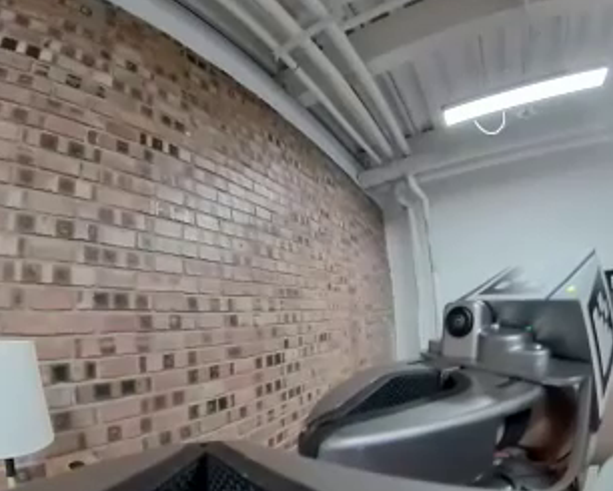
pixel of the lamp: (9, 397)
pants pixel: No pants visible
depth reading for the point at (289, 77) (feet): 6.6
